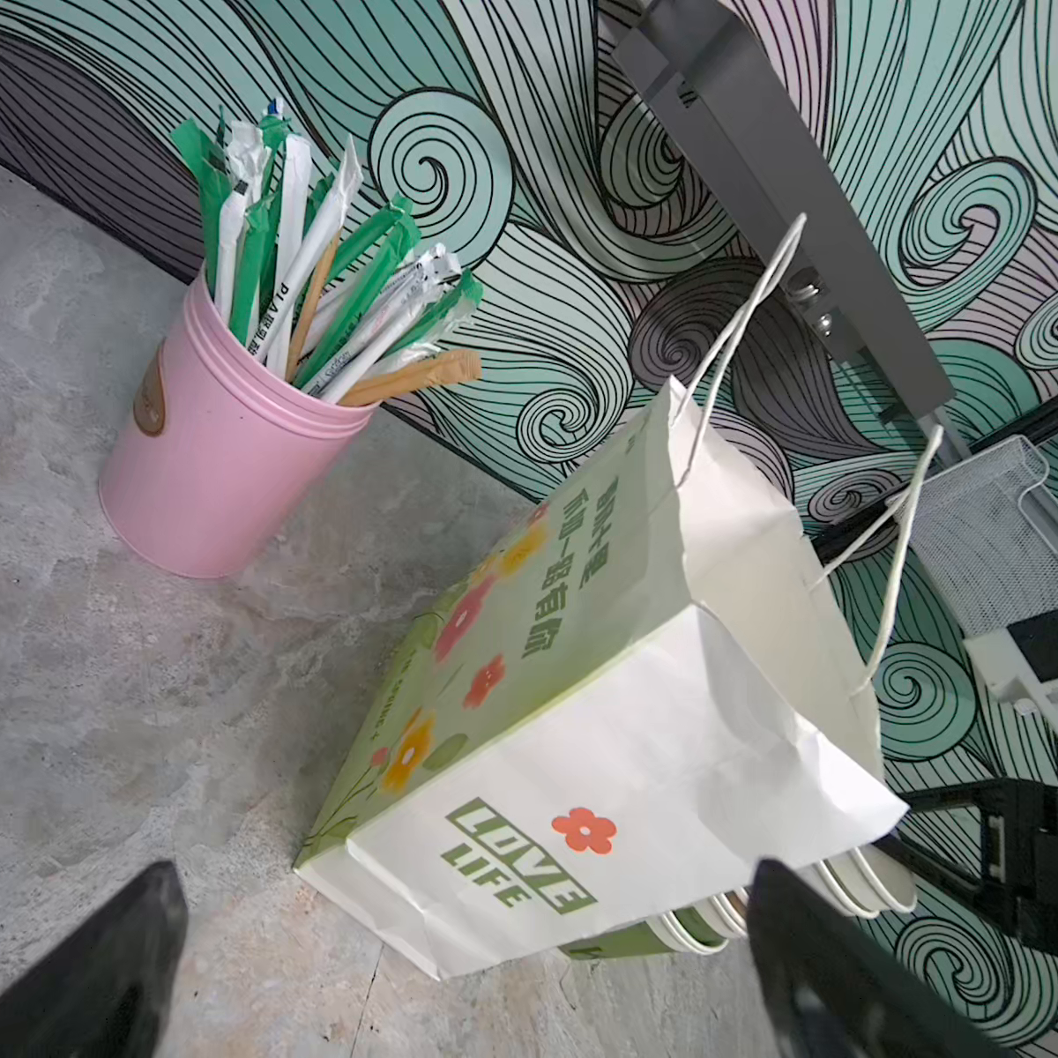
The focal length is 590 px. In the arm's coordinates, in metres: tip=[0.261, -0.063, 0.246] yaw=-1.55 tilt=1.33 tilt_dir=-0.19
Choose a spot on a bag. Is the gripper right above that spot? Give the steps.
Bag: at (621, 761)
Spot straight below the gripper: (60, 1052)
Offset right in the picture ≈ 0.110 m
Offset up in the picture ≈ 0.069 m
Picture right, in the arm's axes = (cos(yaw), sin(yaw)) = (cos(-1.55), sin(-1.55)) = (0.021, -1.000)
Picture up, in the arm's axes = (-sin(yaw), cos(yaw)) = (1.000, 0.021)
Move = offset right × picture right + offset up × picture up = 0.110 × (0.021, -1.000) + 0.069 × (1.000, 0.021) = (0.071, -0.109) m
Goal = tip + move = (0.261, -0.063) + (0.071, -0.109) = (0.332, -0.172) m
Length of the move = √(0.071² + (-0.109)²) = 0.130 m
Lined up (within 0.02 m)? 0.130 ≥ 0.02, so no
